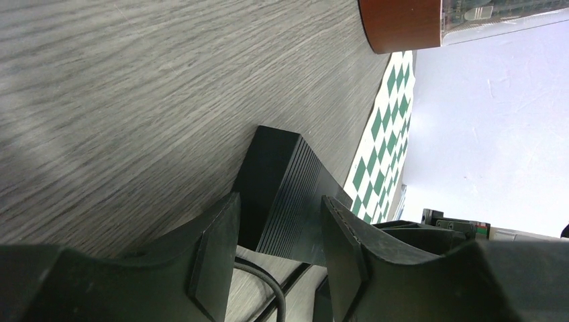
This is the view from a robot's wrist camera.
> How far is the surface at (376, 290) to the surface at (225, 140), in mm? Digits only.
107
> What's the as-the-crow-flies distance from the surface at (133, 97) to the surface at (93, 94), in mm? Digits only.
13
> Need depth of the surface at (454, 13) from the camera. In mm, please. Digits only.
252
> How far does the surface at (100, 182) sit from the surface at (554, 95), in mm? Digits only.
676
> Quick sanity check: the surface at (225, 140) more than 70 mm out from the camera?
Yes
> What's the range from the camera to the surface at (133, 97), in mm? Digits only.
102
